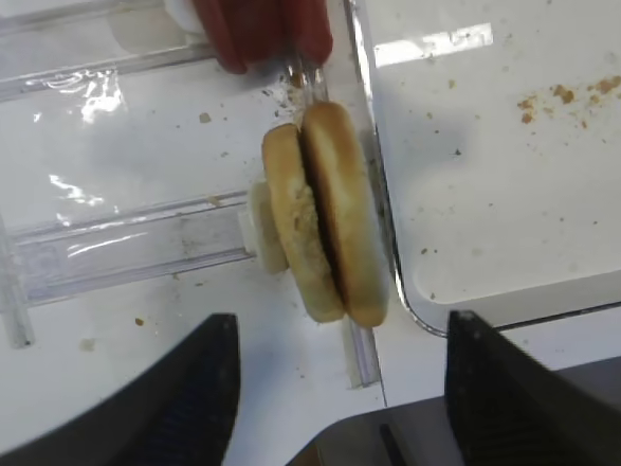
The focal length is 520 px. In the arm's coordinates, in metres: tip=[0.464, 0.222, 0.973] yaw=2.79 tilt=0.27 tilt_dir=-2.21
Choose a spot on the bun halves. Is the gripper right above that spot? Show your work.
Bun halves: at (325, 212)
Going straight down, the gripper lands at: (326, 286)
Offset right in the image ≈ 0.000 m
Offset up in the image ≈ 0.028 m
Image right, in the arm's axes = (cos(yaw), sin(yaw)) = (cos(2.79), sin(2.79)) = (-0.939, 0.344)
Image up, in the arm's axes = (-sin(yaw), cos(yaw)) = (-0.344, -0.939)
Move = offset right * image right + offset up * image up = 0.000 * (-0.939, 0.344) + 0.028 * (-0.344, -0.939) = (-0.010, -0.026) m
Goal = tip + move = (0.464, 0.222) + (-0.010, -0.026) = (0.454, 0.196) m
Length of the move = sqrt((-0.010)^2 + (-0.026)^2) = 0.028 m
Lined up (within 0.02 m)? 0.028 >= 0.02, so no
